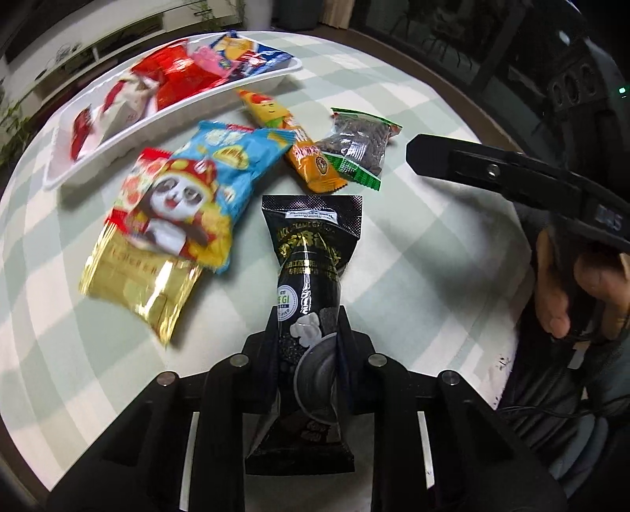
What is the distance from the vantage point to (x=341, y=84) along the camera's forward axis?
0.270 meters

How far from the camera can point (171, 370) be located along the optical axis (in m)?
0.124

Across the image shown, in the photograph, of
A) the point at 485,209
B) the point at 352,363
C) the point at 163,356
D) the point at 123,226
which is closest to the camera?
the point at 352,363

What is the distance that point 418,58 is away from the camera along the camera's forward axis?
181.9cm

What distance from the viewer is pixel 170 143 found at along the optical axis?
0.634 feet

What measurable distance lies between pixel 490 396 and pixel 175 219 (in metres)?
0.276

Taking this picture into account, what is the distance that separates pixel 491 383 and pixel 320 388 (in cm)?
17.0

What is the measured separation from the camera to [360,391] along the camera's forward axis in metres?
0.067

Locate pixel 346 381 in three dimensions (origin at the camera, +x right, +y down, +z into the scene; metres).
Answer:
(0.013, 0.044, 0.074)

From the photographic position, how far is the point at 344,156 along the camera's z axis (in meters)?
0.195

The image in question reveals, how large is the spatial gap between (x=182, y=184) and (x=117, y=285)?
3.08 inches

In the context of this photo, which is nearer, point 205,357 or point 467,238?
point 205,357

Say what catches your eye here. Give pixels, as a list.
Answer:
- white tray (99, 158)

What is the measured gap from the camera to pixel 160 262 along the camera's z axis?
0.131 metres

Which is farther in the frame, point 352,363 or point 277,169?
point 277,169

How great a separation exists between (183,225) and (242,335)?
0.076m

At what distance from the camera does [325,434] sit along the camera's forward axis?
0.076 m

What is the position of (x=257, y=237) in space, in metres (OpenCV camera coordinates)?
(-0.035, -0.011, 0.167)
